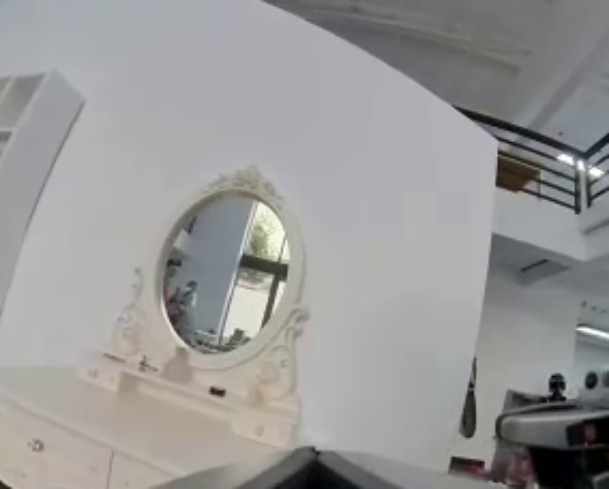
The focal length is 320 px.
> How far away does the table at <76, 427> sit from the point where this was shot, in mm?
570 mm
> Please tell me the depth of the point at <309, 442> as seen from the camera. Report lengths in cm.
92.4 cm
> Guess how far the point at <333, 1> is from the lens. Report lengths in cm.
501.9 cm
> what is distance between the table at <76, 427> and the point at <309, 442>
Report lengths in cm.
68.8 cm
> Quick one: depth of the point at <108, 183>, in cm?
127.1 cm
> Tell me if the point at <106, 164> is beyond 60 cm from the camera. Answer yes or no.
yes
